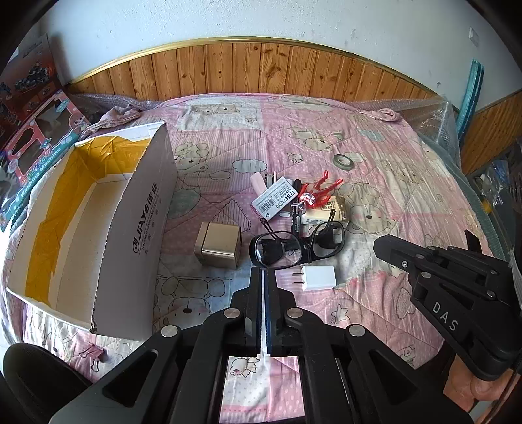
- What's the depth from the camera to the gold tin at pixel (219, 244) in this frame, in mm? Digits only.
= 239
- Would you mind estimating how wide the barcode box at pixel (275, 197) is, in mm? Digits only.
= 40
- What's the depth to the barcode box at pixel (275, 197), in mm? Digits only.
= 309
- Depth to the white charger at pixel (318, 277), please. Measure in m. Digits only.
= 0.251
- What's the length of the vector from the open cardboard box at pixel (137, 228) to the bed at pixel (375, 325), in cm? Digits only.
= 33.8
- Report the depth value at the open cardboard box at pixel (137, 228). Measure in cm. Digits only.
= 20.1
